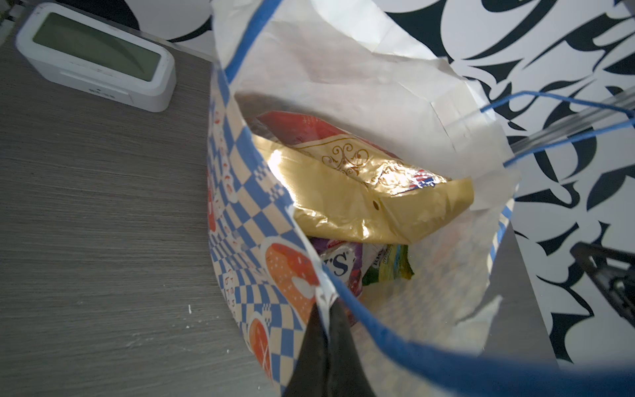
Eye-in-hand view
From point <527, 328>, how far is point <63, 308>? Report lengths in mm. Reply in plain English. Best guess: 879 millimetres.
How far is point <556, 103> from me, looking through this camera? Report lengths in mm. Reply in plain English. The camera is 597 millimetres from point <556, 103>.
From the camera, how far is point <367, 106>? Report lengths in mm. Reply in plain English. 239 millimetres or so.
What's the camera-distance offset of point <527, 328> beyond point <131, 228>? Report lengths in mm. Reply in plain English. It's 299 millimetres deeper.
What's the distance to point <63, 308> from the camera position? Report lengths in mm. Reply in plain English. Approximately 223 millimetres.
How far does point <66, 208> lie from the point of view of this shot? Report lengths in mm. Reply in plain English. Roughly 247 millimetres from the viewpoint.
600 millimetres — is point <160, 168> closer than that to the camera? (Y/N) Y
